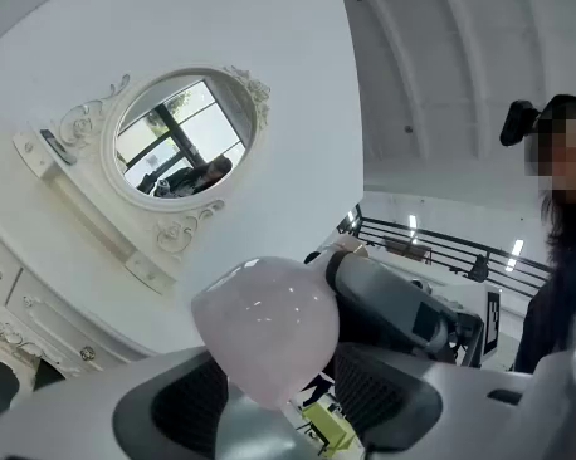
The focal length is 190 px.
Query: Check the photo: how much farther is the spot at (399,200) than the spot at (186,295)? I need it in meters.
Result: 4.018 m.
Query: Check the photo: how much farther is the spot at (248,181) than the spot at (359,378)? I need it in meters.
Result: 0.702 m.
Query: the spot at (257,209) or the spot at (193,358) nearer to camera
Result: The spot at (193,358).
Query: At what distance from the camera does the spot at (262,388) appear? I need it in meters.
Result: 0.081 m.
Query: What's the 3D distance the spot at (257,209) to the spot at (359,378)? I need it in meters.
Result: 0.798 m.
